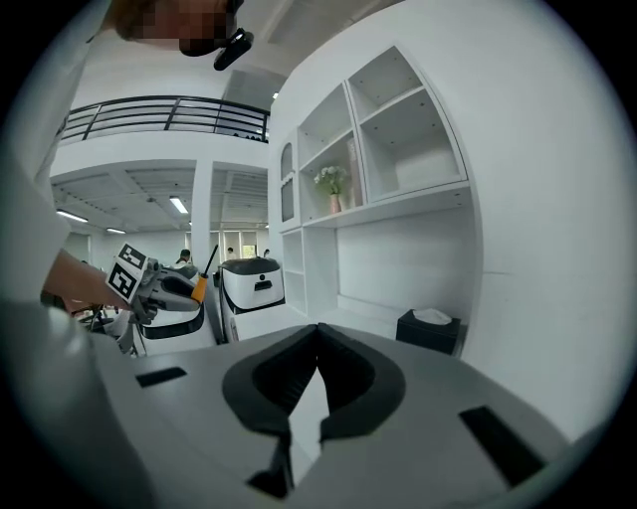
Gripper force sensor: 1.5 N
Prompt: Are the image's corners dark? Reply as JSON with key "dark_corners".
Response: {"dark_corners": true}

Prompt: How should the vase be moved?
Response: Grip it gently around its body and keep it upright so it doesn't tip or spill.

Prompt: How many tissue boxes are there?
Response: Just one

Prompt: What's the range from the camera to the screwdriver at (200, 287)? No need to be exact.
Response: 26 centimeters, roughly.

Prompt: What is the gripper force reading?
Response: The gripper force sensor reads 1.5 N.

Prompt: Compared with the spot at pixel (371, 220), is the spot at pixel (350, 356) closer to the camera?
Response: Yep.

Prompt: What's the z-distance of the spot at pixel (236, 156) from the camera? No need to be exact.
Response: The depth is 169 centimeters.

